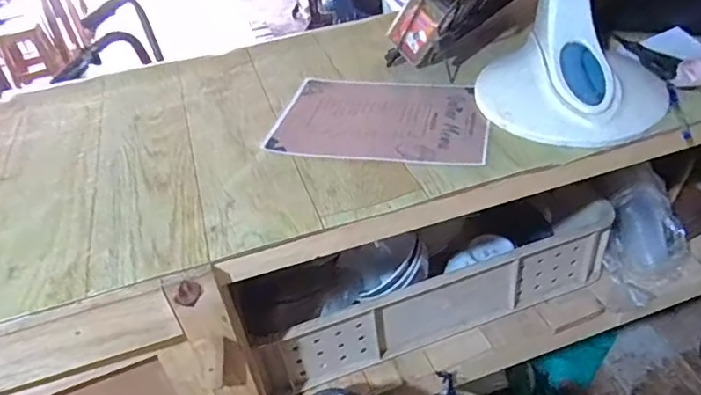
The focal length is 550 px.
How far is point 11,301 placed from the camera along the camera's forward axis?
1.893ft

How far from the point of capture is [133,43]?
3.796ft

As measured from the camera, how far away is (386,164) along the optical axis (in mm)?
699

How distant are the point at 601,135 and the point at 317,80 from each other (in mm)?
446

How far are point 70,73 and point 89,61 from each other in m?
0.04

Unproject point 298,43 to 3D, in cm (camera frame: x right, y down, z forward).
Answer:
(-9.5, -28.3, 101.9)

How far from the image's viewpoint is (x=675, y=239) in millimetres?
908

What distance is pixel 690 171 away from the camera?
3.576 feet

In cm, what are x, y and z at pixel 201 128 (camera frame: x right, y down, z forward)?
(-21.6, -10.1, 81.5)

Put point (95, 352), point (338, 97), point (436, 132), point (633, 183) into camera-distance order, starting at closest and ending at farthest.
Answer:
point (95, 352), point (436, 132), point (338, 97), point (633, 183)

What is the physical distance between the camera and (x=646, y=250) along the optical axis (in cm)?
91.0

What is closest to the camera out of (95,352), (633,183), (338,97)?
(95,352)

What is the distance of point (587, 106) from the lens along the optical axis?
68.5 cm

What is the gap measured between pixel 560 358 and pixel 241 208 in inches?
39.21

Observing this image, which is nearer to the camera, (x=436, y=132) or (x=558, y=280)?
(x=436, y=132)

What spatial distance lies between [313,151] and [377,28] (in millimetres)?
406

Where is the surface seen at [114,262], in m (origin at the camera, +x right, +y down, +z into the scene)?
(-0.252, 0.070, 0.600)

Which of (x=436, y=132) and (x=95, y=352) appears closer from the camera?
(x=95, y=352)

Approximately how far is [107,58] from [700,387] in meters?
1.52

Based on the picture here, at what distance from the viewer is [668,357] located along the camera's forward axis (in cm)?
135.7

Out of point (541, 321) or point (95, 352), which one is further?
point (541, 321)

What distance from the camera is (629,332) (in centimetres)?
140.8

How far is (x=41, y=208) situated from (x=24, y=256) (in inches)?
3.58
